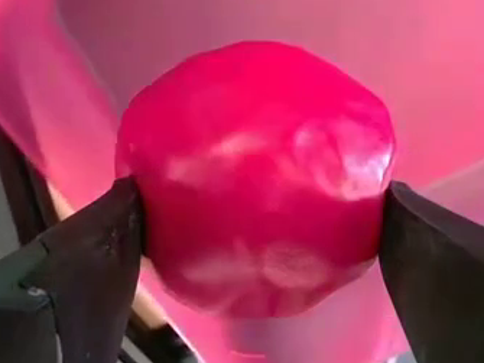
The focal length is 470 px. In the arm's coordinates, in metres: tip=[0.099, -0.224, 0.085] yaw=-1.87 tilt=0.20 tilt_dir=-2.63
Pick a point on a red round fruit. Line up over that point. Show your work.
Red round fruit: pixel (257, 194)
Where the gripper would land: (245, 200)
Error right in the image ≈ -0.003 m
Error up in the image ≈ 0.016 m
Image right, in the arm's axes = (cos(yaw), sin(yaw)) = (cos(-1.87), sin(-1.87)) = (-0.295, -0.956)
Image up, in the arm's axes = (-sin(yaw), cos(yaw)) = (0.956, -0.295)
Move = error right · image right + error up · image up = -0.003 · (-0.295, -0.956) + 0.016 · (0.956, -0.295) = (0.016, -0.002) m
Target = tip + move = (0.099, -0.224) + (0.016, -0.002) = (0.115, -0.226) m
Distance to move = √(0.016² + (-0.002)²) = 0.016 m
Lined up already (within 0.02 m)? 0.016 < 0.02, so yes
